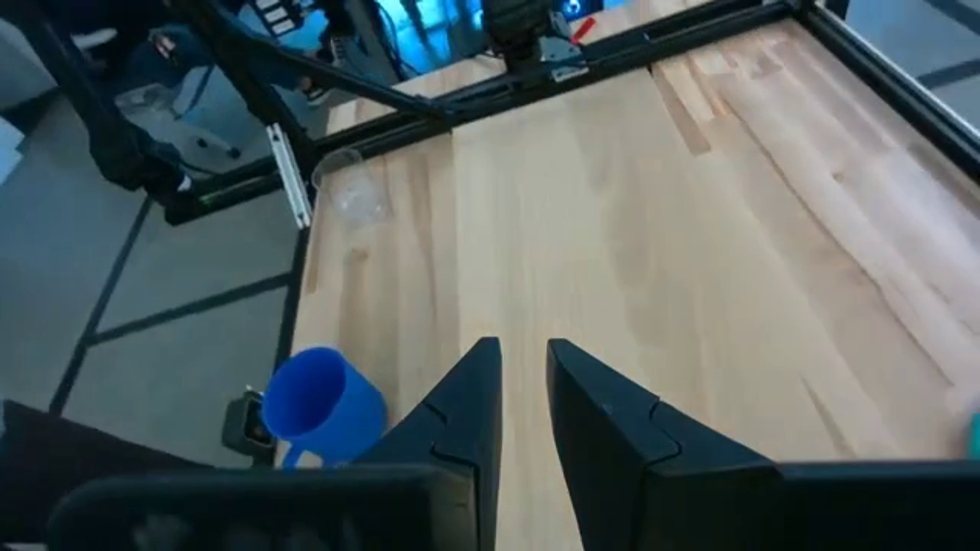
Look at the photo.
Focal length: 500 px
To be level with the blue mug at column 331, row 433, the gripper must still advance 0.259 m.
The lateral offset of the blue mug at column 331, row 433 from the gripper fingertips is 0.146 m left.
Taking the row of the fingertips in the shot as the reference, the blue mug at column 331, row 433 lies below it.
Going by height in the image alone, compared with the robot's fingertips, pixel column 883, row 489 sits lower.
